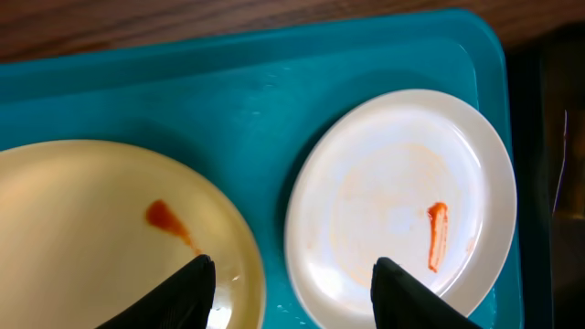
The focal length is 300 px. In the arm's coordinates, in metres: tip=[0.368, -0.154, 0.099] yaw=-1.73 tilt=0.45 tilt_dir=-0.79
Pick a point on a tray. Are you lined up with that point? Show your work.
Tray: at (265, 101)
Where the gripper would land: (248, 201)
Gap right in the image ~ 0.012 m
Gap up in the image ~ 0.066 m
Image right, in the arm's axes = (cos(yaw), sin(yaw)) = (cos(-1.73), sin(-1.73)) = (-0.159, -0.987)
Image up, in the arm's axes = (-sin(yaw), cos(yaw)) = (0.987, -0.159)
Move = gap right * image right + gap up * image up = 0.012 * (-0.159, -0.987) + 0.066 * (0.987, -0.159) = (0.063, -0.022) m
Goal = tip + move = (0.368, -0.154) + (0.063, -0.022) = (0.431, -0.176) m
Distance to move = sqrt(0.063**2 + (-0.022)**2) = 0.067 m
Lined up (within 0.02 m)? 0.067 >= 0.02, so no
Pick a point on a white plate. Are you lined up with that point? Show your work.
White plate: at (394, 202)
Where the gripper would land: (248, 201)
Gap right in the image ~ 0.108 m
Gap up in the image ~ -0.006 m
Image right, in the arm's axes = (cos(yaw), sin(yaw)) = (cos(-1.73), sin(-1.73)) = (-0.159, -0.987)
Image up, in the arm's axes = (-sin(yaw), cos(yaw)) = (0.987, -0.159)
Move = gap right * image right + gap up * image up = 0.108 * (-0.159, -0.987) + (-0.006) * (0.987, -0.159) = (-0.023, -0.106) m
Goal = tip + move = (0.368, -0.154) + (-0.023, -0.106) = (0.345, -0.260) m
Distance to move = sqrt((-0.023)**2 + (-0.106)**2) = 0.108 m
Lined up (within 0.02 m)? 0.108 >= 0.02, so no
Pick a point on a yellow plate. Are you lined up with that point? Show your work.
Yellow plate: at (91, 229)
Where the gripper would land: (248, 201)
Gap right in the image ~ -0.091 m
Gap up in the image ~ -0.013 m
Image right, in the arm's axes = (cos(yaw), sin(yaw)) = (cos(-1.73), sin(-1.73)) = (-0.159, -0.987)
Image up, in the arm's axes = (-sin(yaw), cos(yaw)) = (0.987, -0.159)
Move = gap right * image right + gap up * image up = -0.091 * (-0.159, -0.987) + (-0.013) * (0.987, -0.159) = (0.002, 0.092) m
Goal = tip + move = (0.368, -0.154) + (0.002, 0.092) = (0.370, -0.062) m
Distance to move = sqrt(0.002**2 + 0.092**2) = 0.092 m
Lined up (within 0.02 m)? 0.092 >= 0.02, so no
